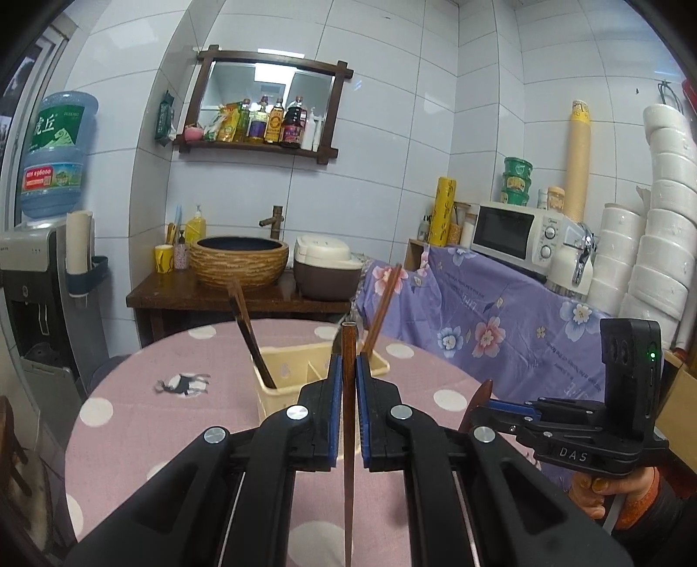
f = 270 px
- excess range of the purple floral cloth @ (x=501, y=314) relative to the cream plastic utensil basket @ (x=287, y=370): 55 centimeters
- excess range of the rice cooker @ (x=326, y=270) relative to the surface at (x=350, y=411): 72 centimeters
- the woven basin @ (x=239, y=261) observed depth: 79 centimeters
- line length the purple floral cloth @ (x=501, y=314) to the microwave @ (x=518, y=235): 34 centimeters
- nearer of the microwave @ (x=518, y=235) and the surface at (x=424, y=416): the surface at (x=424, y=416)
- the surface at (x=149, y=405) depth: 31 centimeters
